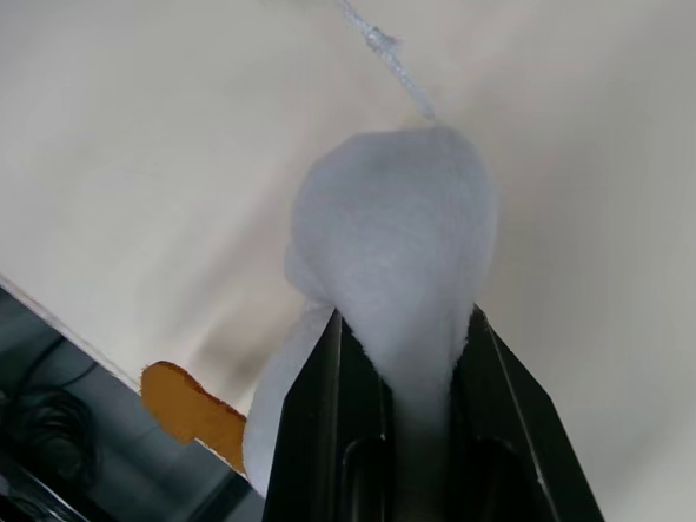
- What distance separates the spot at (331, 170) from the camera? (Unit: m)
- 0.085m
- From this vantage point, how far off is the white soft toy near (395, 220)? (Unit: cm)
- 6.6cm
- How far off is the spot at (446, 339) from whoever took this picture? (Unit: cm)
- 6.6cm
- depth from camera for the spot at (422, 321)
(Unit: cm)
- 6.5cm
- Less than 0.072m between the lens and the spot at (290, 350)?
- No
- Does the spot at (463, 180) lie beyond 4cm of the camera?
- Yes
